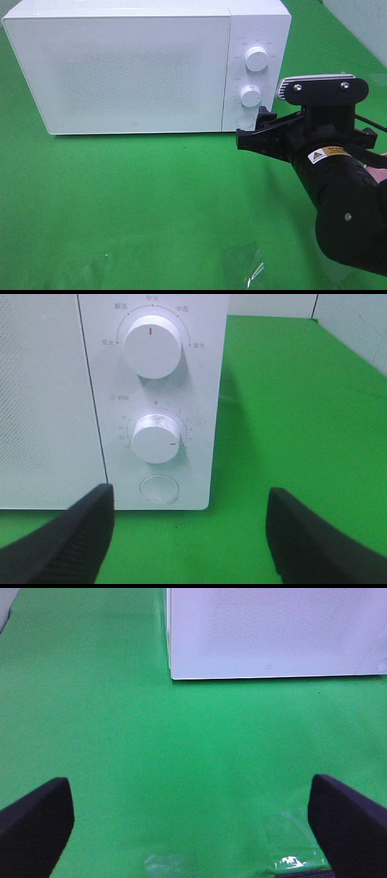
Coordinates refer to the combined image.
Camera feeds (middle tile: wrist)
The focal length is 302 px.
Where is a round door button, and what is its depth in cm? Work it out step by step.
Position in the image: (159, 489)
Opposite edges: (140, 489), (178, 489)
Size in the image = 178 - 140 = 38 px
Real size ≈ 3.4 cm
Distance from the camera = focal length * real size / size in the image = 302 * 3.4 / 38 = 27.0 cm
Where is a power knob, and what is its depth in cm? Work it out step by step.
Position in the image: (151, 347)
Opposite edges: (150, 378), (153, 315)
Size in the image = sqrt((153 - 150)^2 + (378 - 315)^2) = 63 px
Real size ≈ 3.9 cm
Distance from the camera = focal length * real size / size in the image = 302 * 3.9 / 63 = 18.7 cm
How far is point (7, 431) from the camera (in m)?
0.239
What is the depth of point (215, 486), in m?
0.342
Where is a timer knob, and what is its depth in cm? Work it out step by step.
Position in the image: (156, 437)
Opposite edges: (131, 439), (180, 439)
Size in the image = 180 - 131 = 49 px
Real size ≈ 3.6 cm
Distance from the camera = focal length * real size / size in the image = 302 * 3.6 / 49 = 22.2 cm
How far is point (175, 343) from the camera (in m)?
0.187
